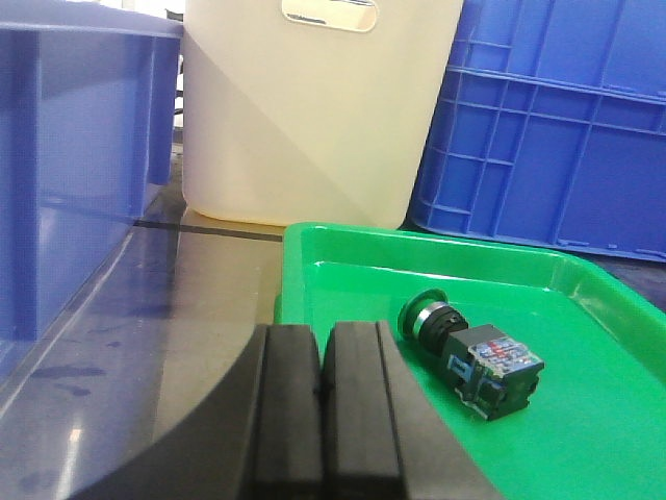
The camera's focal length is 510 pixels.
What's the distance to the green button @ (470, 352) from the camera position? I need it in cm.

around 26.8 centimetres

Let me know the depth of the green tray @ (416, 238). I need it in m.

around 0.424 metres

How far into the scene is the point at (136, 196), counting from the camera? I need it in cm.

around 41.5 centimetres

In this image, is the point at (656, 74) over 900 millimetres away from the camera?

no

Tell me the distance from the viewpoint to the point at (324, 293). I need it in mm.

around 372 millimetres

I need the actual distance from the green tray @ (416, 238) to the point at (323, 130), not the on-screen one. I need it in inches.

around 4.9 inches

